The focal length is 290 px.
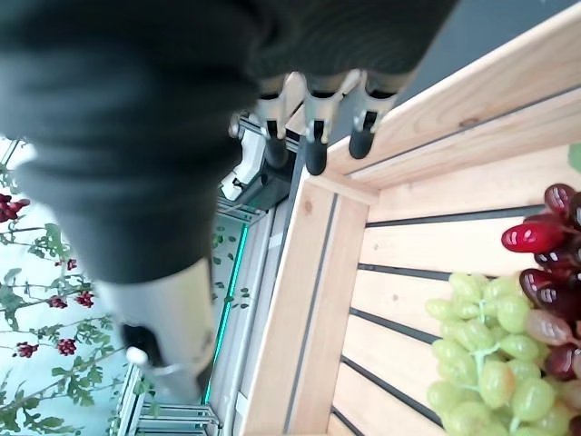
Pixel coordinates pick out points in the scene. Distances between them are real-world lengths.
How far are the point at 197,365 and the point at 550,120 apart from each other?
0.729 ft

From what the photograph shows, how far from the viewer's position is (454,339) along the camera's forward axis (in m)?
0.162

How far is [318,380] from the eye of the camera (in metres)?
0.328

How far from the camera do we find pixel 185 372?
7.6 cm

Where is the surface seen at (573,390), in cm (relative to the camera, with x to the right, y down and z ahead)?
(12.2, 6.6, 11.6)

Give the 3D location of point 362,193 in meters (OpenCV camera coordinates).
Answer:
(0.106, -0.046, 0.358)

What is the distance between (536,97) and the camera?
6.08 inches

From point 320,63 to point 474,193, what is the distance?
0.232m

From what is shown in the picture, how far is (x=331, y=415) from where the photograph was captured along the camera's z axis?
1.083ft

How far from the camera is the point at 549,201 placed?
0.146 meters

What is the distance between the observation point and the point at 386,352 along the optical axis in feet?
0.933

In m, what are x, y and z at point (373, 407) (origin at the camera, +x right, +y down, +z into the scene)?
(0.094, 0.174, 0.282)

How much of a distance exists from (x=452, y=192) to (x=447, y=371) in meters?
0.169

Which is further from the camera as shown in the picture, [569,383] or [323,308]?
[323,308]

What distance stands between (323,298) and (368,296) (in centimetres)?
5.0

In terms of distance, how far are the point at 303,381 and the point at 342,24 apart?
0.338 m

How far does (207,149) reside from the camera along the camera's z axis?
5.3 cm

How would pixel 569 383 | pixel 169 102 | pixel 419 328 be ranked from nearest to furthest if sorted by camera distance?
pixel 169 102, pixel 569 383, pixel 419 328

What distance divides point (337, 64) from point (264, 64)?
1.9cm

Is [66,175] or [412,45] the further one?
[412,45]

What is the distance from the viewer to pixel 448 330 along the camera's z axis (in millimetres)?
169

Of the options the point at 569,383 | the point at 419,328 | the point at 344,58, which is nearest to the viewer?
the point at 344,58
